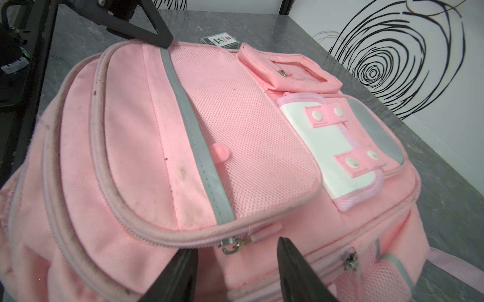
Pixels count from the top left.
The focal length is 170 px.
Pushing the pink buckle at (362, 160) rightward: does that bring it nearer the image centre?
No.
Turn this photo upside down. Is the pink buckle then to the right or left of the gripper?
Left.
